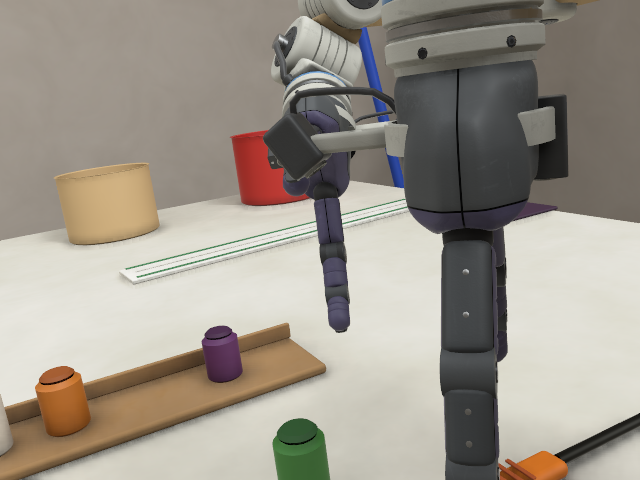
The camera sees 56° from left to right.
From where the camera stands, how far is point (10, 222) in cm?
324.5

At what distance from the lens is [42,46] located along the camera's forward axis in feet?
10.431

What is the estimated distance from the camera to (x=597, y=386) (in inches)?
28.74

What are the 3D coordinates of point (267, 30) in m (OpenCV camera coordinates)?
(-0.328, -1.308, 3.727)

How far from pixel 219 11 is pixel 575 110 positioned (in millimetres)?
2168

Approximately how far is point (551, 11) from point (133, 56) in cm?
320.2

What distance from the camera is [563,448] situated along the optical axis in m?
0.621

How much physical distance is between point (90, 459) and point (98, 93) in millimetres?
3007

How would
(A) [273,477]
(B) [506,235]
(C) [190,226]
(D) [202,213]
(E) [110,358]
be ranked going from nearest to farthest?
1. (A) [273,477]
2. (E) [110,358]
3. (B) [506,235]
4. (C) [190,226]
5. (D) [202,213]

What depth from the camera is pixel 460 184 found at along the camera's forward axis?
20.0 centimetres

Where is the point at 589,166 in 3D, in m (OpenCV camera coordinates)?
(1.549, -0.422, 3.430)

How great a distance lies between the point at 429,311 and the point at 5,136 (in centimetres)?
291.2

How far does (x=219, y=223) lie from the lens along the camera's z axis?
6.604 ft

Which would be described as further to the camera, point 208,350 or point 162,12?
point 162,12

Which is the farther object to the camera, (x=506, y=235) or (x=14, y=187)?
(x=14, y=187)

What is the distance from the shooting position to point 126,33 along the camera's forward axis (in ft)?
11.017

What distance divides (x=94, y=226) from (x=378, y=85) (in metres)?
1.447

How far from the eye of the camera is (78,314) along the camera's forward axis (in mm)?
1245

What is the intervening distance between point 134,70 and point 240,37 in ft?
2.233

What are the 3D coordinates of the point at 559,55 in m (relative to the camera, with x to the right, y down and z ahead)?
(1.384, -1.066, 3.449)

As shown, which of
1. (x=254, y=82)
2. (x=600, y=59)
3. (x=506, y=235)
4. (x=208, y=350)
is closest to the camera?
(x=208, y=350)

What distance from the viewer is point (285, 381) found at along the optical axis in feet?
2.690

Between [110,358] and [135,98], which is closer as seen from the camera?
[110,358]
